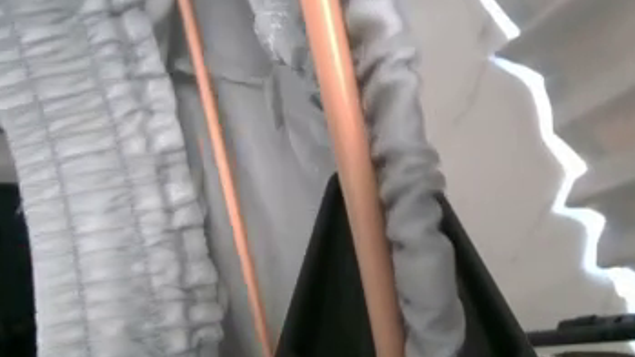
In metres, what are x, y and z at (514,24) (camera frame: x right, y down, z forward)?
(0.515, -0.403, 1.552)

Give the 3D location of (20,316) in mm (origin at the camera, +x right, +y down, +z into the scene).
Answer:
(-405, 188, 803)

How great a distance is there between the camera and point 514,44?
152.3 cm

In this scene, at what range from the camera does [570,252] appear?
1438mm

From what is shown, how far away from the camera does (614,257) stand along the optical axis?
140.1 cm

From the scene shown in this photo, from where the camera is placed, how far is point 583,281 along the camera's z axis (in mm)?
1429

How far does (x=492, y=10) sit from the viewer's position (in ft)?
5.187

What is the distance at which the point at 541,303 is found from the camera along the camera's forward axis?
4.501 ft

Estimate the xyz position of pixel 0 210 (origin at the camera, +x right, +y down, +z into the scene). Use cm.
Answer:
(-43.6, 4.4, 81.7)

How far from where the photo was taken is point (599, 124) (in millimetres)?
1405

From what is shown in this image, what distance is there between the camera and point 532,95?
154.0 centimetres

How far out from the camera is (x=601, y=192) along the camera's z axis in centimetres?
137.7
